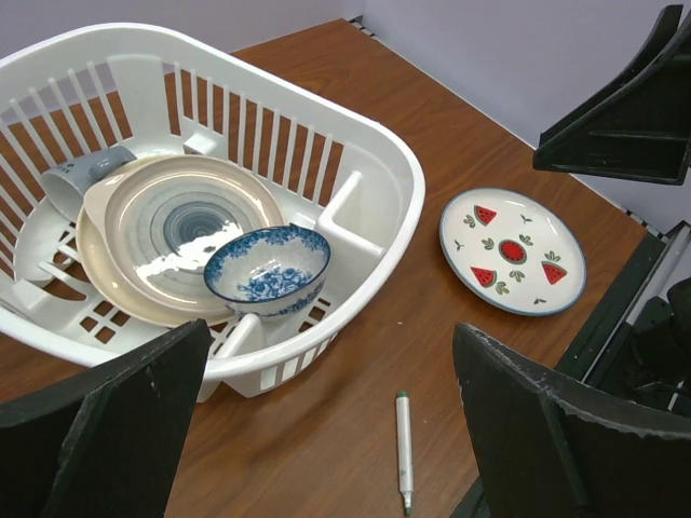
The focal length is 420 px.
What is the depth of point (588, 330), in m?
0.53
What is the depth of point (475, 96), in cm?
82.7
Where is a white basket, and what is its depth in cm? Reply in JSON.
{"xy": [343, 178], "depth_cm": 47.8}
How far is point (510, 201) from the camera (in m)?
0.62
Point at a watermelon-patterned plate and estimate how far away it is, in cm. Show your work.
Location: (507, 247)
Edges: (444, 211), (581, 293)
Size in pixels = √((581 − 444)² + (293 − 211)²) = 160 px
Real size ≈ 20.6 cm
Depth = focal length × real size ÷ size in pixels = 420 × 20.6 ÷ 160 = 54.1 cm
